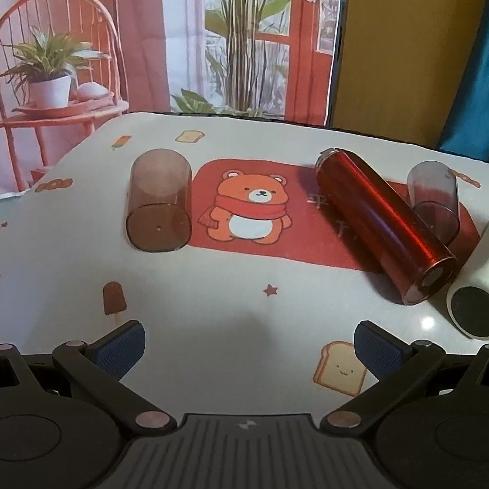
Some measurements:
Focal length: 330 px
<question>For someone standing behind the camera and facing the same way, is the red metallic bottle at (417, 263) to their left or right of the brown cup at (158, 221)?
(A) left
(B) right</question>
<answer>B</answer>
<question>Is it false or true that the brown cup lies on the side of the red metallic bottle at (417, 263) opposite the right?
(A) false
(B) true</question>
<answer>B</answer>
